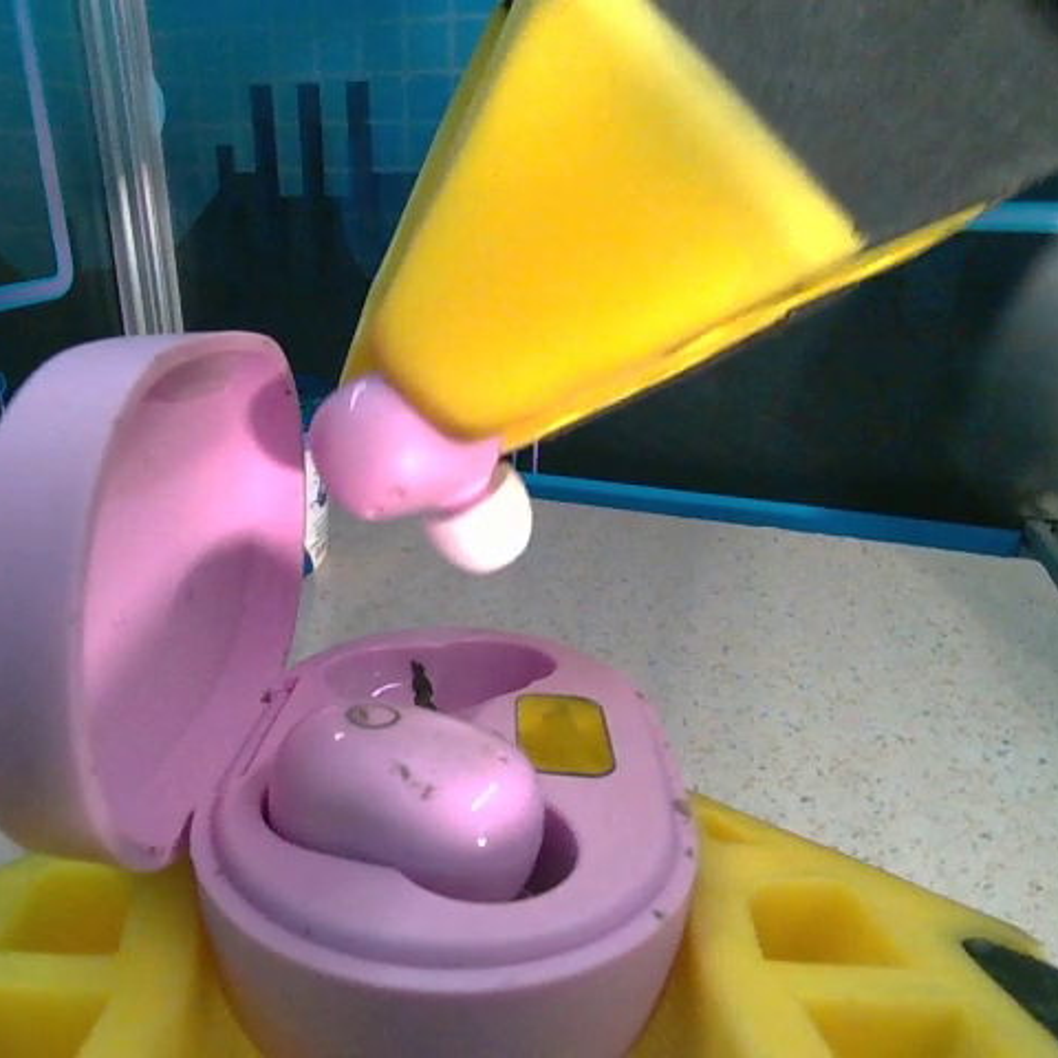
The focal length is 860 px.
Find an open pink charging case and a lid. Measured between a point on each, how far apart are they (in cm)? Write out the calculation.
Open pink charging case: at (459, 937), depth: about 5.2 cm
Lid: at (106, 607), depth: about 6.7 cm
Offset across the image: about 3.3 cm
Depth offset = 6.7 - 5.2 = 1.5 cm
Distance = sqrt(offset across the image^2 + depth offset^2) = sqrt(3.3^2 + 1.5^2) = 3.6 cm
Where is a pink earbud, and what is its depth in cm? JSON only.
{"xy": [404, 459], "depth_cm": 8.0}
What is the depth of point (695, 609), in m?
0.50
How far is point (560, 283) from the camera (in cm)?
7.2
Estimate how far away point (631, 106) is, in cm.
6.6
